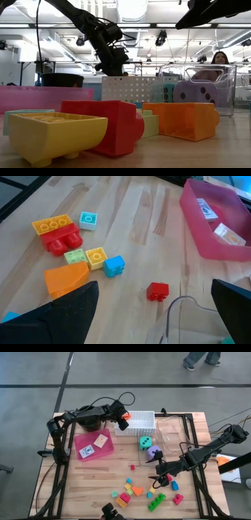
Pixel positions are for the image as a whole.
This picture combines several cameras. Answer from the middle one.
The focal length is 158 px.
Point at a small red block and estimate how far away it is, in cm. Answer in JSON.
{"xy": [158, 291], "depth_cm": 27.0}
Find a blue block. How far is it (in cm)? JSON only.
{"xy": [114, 265], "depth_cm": 27.2}
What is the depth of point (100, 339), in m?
0.233
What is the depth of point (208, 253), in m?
0.377
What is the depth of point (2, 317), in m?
0.212
